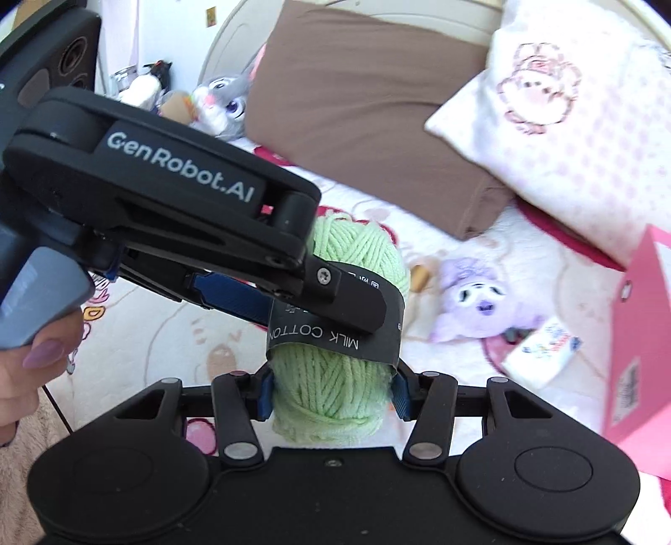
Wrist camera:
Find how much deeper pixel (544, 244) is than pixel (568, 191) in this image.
roughly 3.1 in
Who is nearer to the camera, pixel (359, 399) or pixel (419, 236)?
pixel (359, 399)
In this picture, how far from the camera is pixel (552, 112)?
roughly 11.1 in
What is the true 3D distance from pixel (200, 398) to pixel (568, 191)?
roughly 17.3 in
